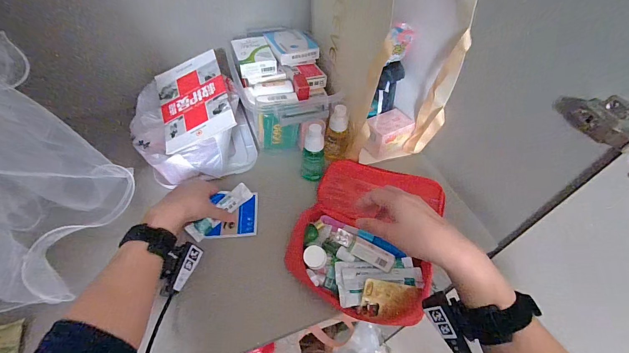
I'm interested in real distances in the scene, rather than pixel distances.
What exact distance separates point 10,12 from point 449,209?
0.80m

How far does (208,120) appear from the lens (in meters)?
0.54

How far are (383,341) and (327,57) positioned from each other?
1.16m

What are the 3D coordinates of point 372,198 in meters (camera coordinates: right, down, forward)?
(0.082, 0.031, 0.411)

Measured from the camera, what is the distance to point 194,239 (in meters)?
0.50

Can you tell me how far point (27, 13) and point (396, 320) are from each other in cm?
68.4

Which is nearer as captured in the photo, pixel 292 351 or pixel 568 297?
pixel 568 297

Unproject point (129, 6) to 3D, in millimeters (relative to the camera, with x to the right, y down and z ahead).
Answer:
(-354, -326, 561)

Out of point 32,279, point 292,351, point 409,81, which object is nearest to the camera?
point 32,279

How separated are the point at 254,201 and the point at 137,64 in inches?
14.80

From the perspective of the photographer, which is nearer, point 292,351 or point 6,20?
point 6,20

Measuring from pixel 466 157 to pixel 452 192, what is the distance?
3.41 inches

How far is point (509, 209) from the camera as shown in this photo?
51.3cm

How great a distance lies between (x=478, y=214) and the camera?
0.58 m

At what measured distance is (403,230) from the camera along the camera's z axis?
14.22 inches

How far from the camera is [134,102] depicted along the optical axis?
608mm

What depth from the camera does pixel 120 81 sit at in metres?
0.57

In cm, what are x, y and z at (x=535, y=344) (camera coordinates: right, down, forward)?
(23.3, 17.8, 30.9)

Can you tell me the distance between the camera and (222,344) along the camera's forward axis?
0.48 metres

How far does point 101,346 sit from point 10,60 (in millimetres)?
356

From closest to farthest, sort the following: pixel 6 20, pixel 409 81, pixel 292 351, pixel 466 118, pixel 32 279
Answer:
pixel 32 279, pixel 6 20, pixel 466 118, pixel 409 81, pixel 292 351

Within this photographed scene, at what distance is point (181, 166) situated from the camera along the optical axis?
526 mm

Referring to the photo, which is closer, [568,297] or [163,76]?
[568,297]
